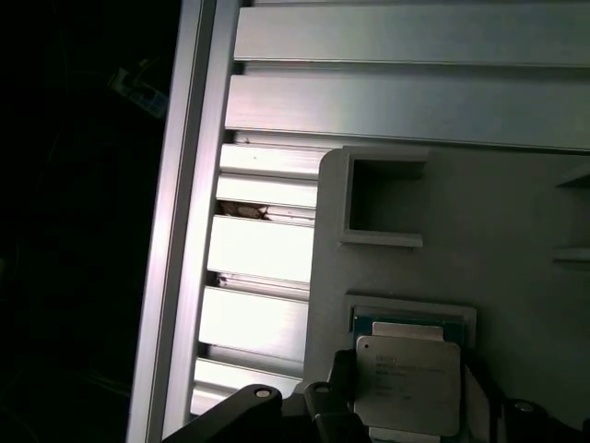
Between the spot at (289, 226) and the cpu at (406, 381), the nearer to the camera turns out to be the cpu at (406, 381).
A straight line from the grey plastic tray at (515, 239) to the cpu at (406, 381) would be 0.083 meters long.
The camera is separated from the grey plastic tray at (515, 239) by 0.162 meters.
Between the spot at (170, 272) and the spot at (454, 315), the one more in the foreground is the spot at (454, 315).
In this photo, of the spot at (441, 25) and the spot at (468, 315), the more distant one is the spot at (441, 25).
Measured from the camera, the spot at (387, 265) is 0.173 meters away.
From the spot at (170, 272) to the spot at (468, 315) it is 0.150 meters.
